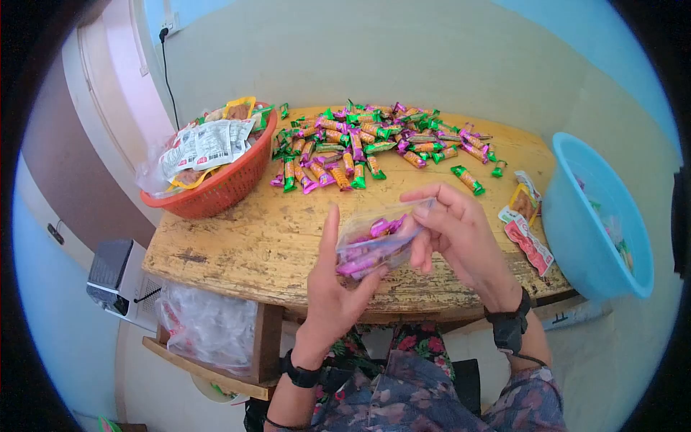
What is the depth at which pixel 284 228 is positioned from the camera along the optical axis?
39.6 centimetres

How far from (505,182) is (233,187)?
2.083 ft

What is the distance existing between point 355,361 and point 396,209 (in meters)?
0.43

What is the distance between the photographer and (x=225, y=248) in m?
0.37

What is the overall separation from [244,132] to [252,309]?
1.154 feet

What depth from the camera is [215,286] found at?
0.33 meters

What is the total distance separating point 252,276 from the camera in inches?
13.41

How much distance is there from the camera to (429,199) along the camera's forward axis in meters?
0.24

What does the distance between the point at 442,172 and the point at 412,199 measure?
293 mm

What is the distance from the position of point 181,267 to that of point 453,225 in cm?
48.4

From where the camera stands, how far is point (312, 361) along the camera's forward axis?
24.5cm

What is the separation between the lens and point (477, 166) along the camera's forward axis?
499 millimetres

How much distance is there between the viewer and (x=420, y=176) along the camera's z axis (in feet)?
1.55

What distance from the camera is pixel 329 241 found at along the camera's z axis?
0.24 metres

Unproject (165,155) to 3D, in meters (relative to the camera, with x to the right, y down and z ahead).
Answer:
(-0.422, -0.154, 0.350)

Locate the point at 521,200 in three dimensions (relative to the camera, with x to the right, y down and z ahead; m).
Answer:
(0.399, -0.054, 0.413)

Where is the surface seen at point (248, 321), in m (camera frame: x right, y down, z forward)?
(-0.209, 0.198, 0.380)
